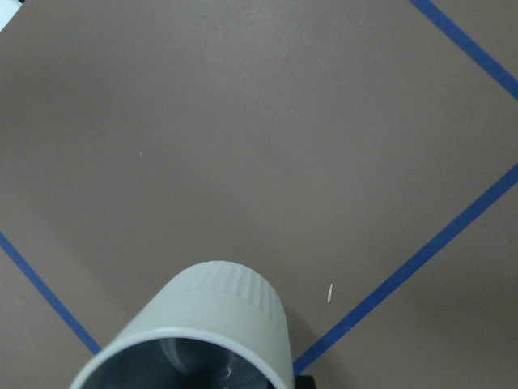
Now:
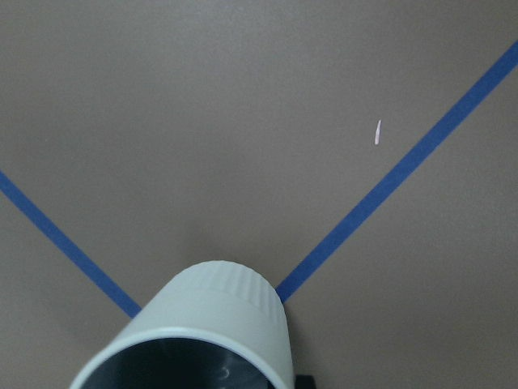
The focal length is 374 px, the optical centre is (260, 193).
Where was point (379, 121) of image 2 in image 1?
[331, 284]
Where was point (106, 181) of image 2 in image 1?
[131, 310]
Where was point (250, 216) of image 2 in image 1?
hidden
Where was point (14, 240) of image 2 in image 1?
[63, 346]
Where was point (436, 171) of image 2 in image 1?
[372, 325]
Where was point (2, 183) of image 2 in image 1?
[56, 304]
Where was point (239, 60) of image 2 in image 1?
[230, 231]
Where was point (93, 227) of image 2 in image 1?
hidden
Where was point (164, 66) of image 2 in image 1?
[175, 231]
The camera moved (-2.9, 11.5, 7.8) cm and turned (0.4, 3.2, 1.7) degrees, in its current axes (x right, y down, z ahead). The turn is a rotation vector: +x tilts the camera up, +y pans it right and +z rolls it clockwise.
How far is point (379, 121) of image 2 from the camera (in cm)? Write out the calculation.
Match in image 1: (331, 284)
Lens distortion: small
Without the rotation = (331, 284) rotated by (-0.4, -3.2, -1.7) degrees = (312, 284)
Disparity in y = 284 - 121 = 163 px
Pixels from centre = 284 - 193 = 91 px
Depth = (focal length · move down - pixels from centre · move ahead) / disparity = (374 · 11.5 - 91 · 7.8) / 163 = (4301 - 709.8) / 163 = 3591.2 / 163 = 22.0 cm
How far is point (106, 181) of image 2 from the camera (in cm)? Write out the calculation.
Match in image 1: (131, 310)
Lens distortion: small
Without the rotation = (131, 310) rotated by (-0.4, -3.2, -1.7) degrees = (111, 320)
Disparity in y = 320 - 181 = 139 px
Pixels from centre = 320 - 193 = 127 px
Depth = (focal length · move down - pixels from centre · move ahead) / disparity = (374 · 11.5 - 127 · 7.8) / 139 = (4301 - 990.6) / 139 = 3310.4 / 139 = 23.8 cm
